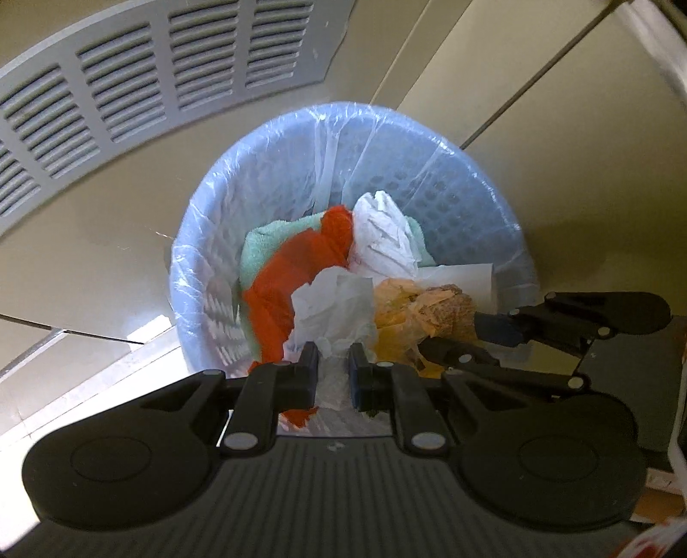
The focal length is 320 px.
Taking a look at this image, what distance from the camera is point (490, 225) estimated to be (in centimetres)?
25.6

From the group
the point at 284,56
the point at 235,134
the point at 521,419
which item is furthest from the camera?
the point at 235,134

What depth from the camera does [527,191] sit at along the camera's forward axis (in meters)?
0.229

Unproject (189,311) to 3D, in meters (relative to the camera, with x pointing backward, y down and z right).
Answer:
(-0.165, 0.021, -0.082)

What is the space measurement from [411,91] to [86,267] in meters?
0.346

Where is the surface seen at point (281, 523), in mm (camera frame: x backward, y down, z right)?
(-39, 40, -8)

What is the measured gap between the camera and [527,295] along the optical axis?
22.7 centimetres

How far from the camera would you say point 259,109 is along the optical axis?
0.200m

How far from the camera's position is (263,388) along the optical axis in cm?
8.5

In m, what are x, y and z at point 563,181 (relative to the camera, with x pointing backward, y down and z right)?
(-0.194, -0.072, 0.178)

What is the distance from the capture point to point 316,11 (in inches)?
5.37

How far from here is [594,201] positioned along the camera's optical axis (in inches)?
6.94

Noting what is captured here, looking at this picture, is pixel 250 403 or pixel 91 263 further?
pixel 91 263

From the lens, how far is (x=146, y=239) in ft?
0.848

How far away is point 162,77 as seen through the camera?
0.124 metres

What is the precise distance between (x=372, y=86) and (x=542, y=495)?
0.962 ft

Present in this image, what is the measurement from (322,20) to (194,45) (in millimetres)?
77

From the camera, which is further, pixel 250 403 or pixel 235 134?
pixel 235 134

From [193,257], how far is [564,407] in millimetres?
186

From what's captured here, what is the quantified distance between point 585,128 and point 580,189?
0.049 m

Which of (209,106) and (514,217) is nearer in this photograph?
(209,106)

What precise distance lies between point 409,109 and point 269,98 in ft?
0.532

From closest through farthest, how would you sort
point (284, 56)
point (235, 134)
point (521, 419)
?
1. point (521, 419)
2. point (284, 56)
3. point (235, 134)
